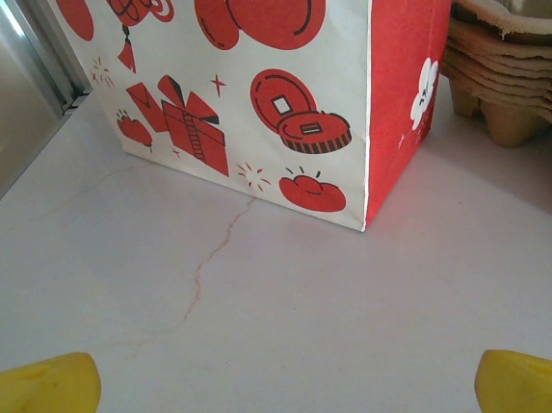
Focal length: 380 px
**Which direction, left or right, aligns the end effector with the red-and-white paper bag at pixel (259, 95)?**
left

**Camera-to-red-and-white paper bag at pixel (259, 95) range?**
17.8 cm

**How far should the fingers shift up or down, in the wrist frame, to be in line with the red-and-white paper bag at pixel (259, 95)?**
up 5.2 cm

